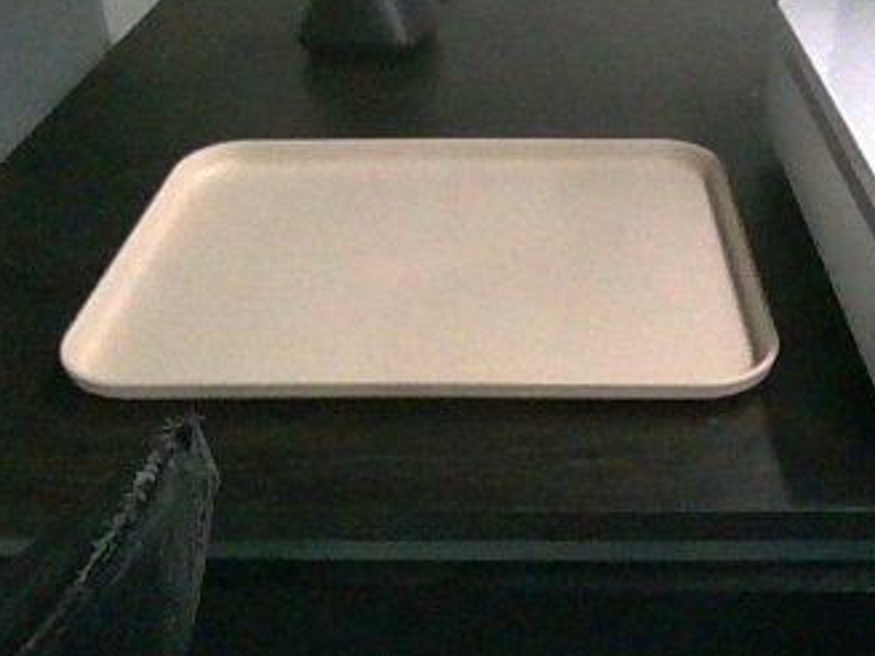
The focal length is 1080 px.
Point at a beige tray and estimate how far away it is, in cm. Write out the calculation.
Location: (292, 268)
Opposite edges: (110, 268), (753, 268)
Span in pixels = 753 − 110 = 643 px
True span ≈ 29.9 cm
Distance = focal length × true span ÷ span in pixels = 1080 × 29.9 ÷ 643 = 50.2 cm
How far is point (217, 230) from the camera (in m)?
0.549
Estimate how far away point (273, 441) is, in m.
0.415
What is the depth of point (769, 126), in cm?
60.8
